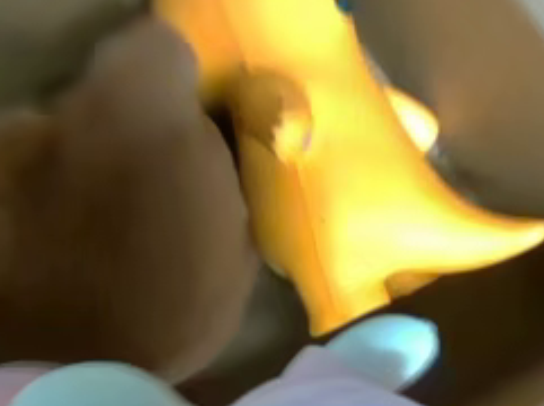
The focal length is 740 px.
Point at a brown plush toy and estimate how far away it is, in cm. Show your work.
Location: (82, 237)
Edges: (20, 112), (188, 374)
Span in pixels = sqrt((188 - 20)^2 + (374 - 112)^2) = 311 px
True span: about 8.3 cm
Depth = focal length * true span / span in pixels = 740 * 8.3 / 311 = 19.7 cm
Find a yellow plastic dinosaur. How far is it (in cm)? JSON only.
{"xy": [332, 168], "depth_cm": 20.7}
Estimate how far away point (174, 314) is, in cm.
19.2
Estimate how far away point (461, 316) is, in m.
0.261
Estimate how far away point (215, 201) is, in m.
0.196
